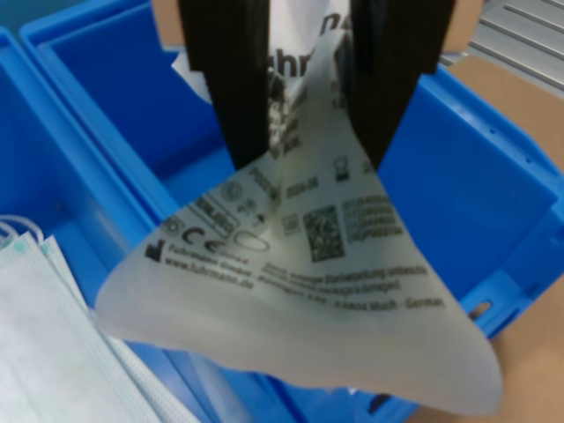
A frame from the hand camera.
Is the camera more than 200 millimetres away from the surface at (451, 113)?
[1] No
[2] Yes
2
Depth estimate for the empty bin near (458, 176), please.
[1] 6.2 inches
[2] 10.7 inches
2
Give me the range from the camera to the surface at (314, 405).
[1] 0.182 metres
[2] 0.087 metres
1
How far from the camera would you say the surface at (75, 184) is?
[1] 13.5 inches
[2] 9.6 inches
2
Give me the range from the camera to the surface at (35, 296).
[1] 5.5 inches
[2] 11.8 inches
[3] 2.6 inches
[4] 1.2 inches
2
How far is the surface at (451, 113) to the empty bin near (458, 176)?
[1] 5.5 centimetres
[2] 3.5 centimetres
2
